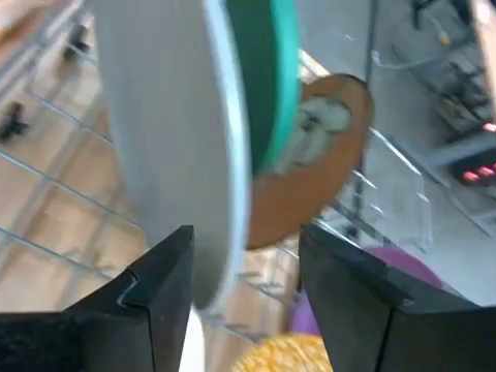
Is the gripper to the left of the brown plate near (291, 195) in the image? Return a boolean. True
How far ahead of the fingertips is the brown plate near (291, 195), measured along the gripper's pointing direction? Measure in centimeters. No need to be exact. 21 centimeters.
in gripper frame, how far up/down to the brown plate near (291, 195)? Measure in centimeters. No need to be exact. Down 7 centimeters.
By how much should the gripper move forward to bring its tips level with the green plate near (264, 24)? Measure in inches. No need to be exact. 6 inches.
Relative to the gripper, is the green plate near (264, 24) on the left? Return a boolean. False
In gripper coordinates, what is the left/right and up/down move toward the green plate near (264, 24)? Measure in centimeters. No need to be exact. Right 1 centimeter, up 8 centimeters.
